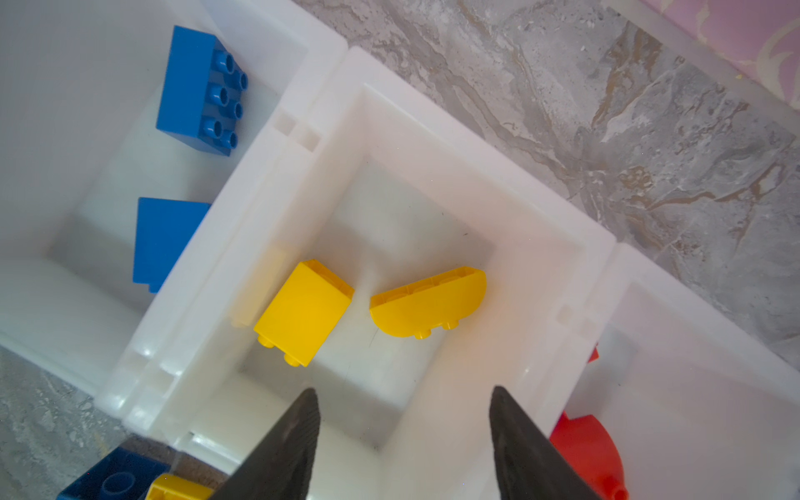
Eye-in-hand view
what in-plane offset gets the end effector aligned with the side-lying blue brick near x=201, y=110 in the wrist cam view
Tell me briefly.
Shift 3.8in left and 3.2in up.
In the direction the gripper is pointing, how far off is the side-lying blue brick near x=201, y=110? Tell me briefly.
I'd say 3.3in.
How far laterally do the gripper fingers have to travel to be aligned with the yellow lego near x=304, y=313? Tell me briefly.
That's 1.9in left.
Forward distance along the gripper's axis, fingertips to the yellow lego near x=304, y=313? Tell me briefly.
Something like 1.8in.
